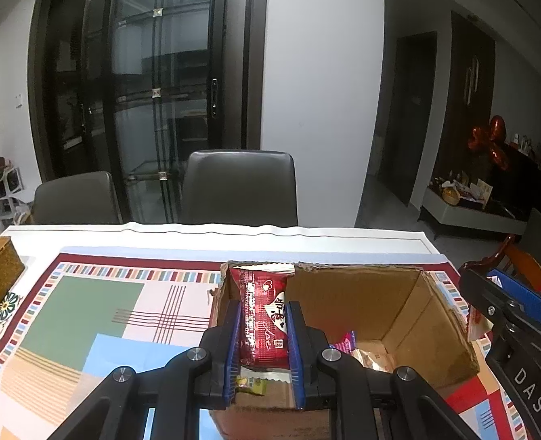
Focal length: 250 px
**Which one is closer to the lens, the spot at (x=322, y=437) or the spot at (x=372, y=296), in this image?**
the spot at (x=322, y=437)

**Which one is closer to the lens, the spot at (x=105, y=208) or the spot at (x=180, y=76), in this image?**
the spot at (x=105, y=208)

**Which one is closer to the lens, the spot at (x=409, y=100) or the spot at (x=238, y=121), in this image?**
the spot at (x=238, y=121)

